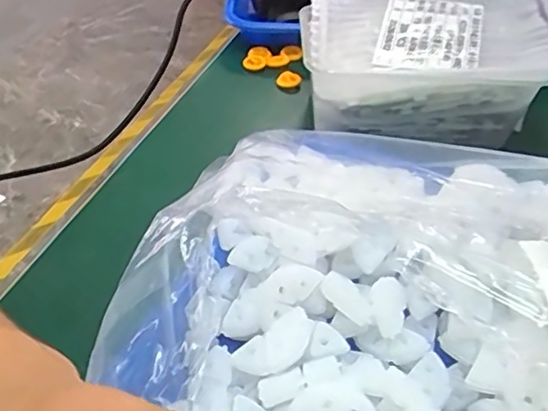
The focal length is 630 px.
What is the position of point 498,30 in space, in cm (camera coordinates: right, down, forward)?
(16.0, -12.4, 45.0)

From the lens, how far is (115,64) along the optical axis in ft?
6.083

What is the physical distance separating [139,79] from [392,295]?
1.579m

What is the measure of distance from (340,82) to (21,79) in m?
1.528

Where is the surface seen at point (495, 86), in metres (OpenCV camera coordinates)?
(0.143, -0.077, 0.410)

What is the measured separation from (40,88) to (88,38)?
337mm

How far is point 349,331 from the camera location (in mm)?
294

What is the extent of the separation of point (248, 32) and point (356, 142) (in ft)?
0.715

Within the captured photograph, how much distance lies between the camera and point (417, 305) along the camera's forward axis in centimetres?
31.3

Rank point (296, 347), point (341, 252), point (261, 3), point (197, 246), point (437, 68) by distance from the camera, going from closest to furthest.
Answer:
1. point (197, 246)
2. point (296, 347)
3. point (341, 252)
4. point (437, 68)
5. point (261, 3)

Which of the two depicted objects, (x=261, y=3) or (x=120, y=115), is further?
(x=120, y=115)

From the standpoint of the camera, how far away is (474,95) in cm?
41.4

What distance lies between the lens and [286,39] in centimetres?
54.1

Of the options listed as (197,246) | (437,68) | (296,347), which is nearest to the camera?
(197,246)

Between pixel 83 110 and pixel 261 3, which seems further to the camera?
pixel 83 110

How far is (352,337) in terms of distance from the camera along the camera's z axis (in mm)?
297

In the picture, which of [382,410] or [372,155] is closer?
[382,410]

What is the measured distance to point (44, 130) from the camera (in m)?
1.577

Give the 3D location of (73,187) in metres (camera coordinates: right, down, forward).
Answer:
(-0.462, -0.042, 1.446)

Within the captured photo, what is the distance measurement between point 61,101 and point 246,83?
1.311 m

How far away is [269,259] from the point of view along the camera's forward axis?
1.042ft

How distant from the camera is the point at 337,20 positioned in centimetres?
46.9

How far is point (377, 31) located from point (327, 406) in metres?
0.286
